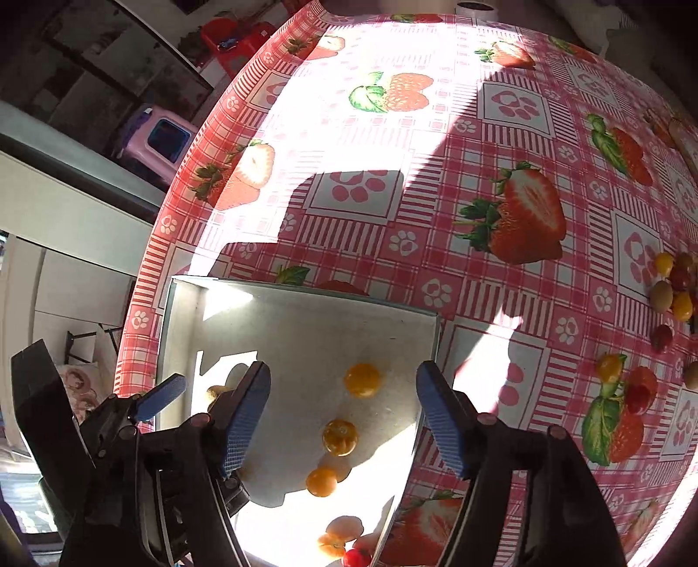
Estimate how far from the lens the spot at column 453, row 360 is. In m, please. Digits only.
0.152

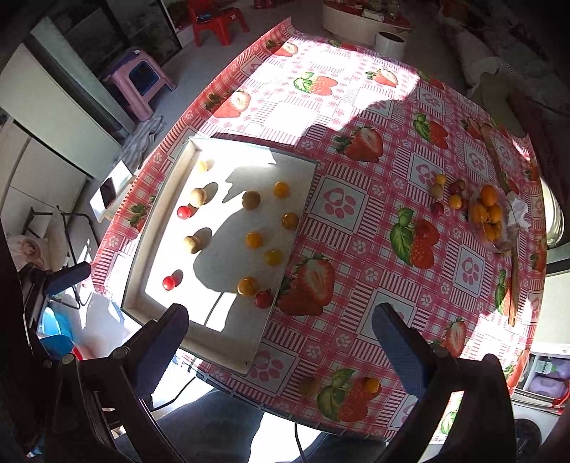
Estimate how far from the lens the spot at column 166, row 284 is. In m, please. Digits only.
0.268

